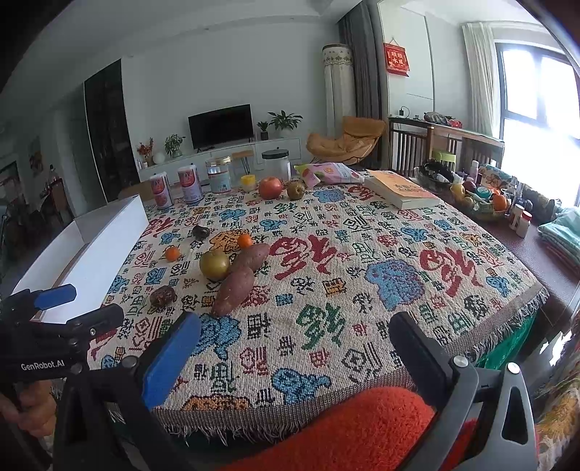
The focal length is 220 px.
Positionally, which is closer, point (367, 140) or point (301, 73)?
point (367, 140)

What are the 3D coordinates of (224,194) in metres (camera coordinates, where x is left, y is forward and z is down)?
(0.220, 0.676, -0.177)

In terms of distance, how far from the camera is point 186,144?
104.34 inches

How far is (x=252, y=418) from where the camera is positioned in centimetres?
17.6

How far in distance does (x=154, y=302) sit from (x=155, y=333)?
0.052 meters

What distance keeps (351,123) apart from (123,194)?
3.173 m

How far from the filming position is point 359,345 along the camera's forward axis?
0.238 m

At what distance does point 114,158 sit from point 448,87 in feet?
16.098

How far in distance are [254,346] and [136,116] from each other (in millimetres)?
3570

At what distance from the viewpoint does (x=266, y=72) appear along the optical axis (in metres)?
2.302

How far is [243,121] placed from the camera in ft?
8.608

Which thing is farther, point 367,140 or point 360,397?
point 367,140

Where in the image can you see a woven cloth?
(362, 290)

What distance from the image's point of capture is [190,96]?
2300mm

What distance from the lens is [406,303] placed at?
0.278m

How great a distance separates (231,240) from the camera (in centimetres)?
45.5

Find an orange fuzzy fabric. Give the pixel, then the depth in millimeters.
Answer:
[344,427], 132 millimeters

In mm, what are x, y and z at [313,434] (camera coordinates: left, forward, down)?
(-16, 138, 154)

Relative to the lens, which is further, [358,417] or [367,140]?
[367,140]
